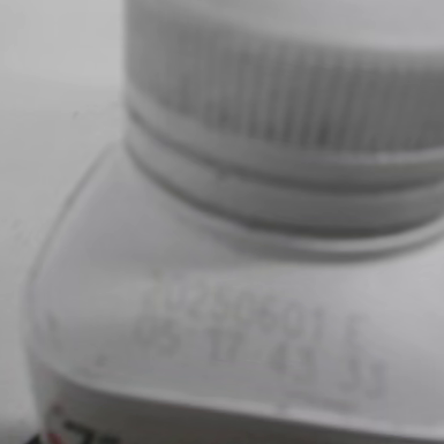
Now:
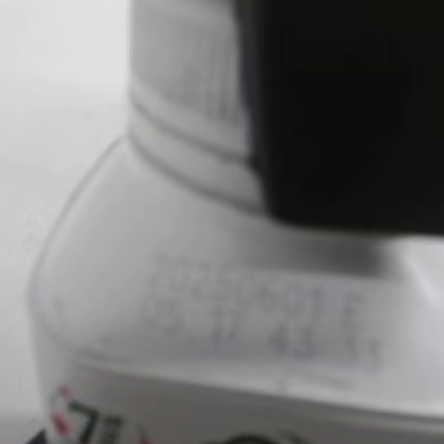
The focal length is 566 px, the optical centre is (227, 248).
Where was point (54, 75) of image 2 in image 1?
[43, 74]
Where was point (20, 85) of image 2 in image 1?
[8, 85]
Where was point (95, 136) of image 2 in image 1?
[83, 135]
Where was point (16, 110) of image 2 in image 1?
[4, 109]
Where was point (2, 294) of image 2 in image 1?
out of view
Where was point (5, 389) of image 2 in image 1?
out of view
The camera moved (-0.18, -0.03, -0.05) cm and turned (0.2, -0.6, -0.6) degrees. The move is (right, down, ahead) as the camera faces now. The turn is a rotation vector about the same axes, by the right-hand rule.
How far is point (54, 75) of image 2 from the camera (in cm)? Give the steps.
Same point in image 1: (43, 74)
Lens distortion: small
Without the rotation = (43, 74) rotated by (-0.2, 0.6, 0.6) degrees = (52, 75)
Disparity in x = 52 − 54 = -2 px, too small to triangulate
Estimated depth ≈ 34.2 cm
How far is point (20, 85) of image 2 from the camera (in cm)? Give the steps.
Same point in image 1: (8, 85)
Lens distortion: small
Without the rotation = (8, 85) rotated by (-0.2, 0.6, 0.6) degrees = (17, 86)
Disparity in x = 17 − 20 = -3 px, too small to triangulate
Estimated depth ≈ 32.5 cm
